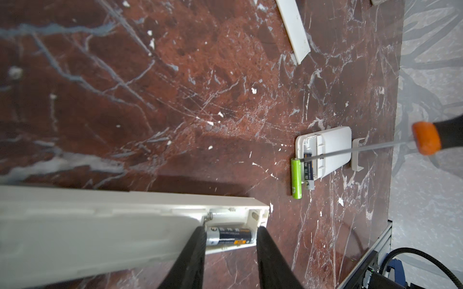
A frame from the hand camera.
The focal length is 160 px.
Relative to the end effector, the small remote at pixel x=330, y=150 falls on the right.
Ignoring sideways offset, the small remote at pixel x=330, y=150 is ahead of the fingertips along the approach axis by 119 millimetres.
